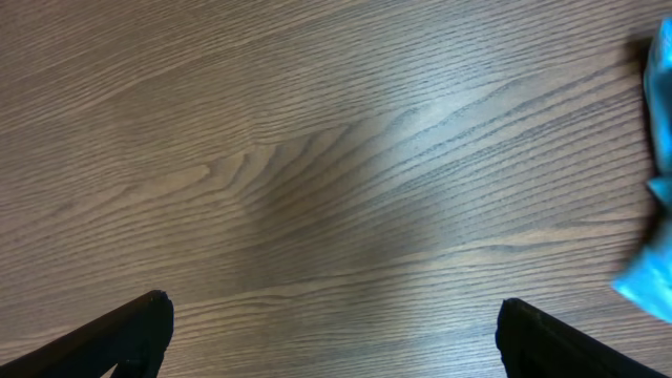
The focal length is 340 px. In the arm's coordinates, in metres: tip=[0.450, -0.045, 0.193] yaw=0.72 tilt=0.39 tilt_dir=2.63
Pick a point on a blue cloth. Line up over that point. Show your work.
Blue cloth: pixel (643, 284)
Spot straight below the gripper: (366, 209)
Error right in the image ≈ 0.218 m
Error up in the image ≈ -0.052 m
Image right, in the arm's axes = (cos(yaw), sin(yaw)) = (cos(0.72), sin(0.72)) = (0.752, 0.659)
Image up, in the arm's axes = (-sin(yaw), cos(yaw)) = (-0.659, 0.752)
Move = error right × image right + error up × image up = 0.218 × (0.752, 0.659) + (-0.052) × (-0.659, 0.752) = (0.198, 0.105) m
New position = tip + move = (0.450, -0.045) + (0.198, 0.105) = (0.648, 0.060) m
Distance to move = √(0.198² + 0.105²) = 0.224 m
Already lined up (within 0.02 m)? 0.224 ≥ 0.02, so no
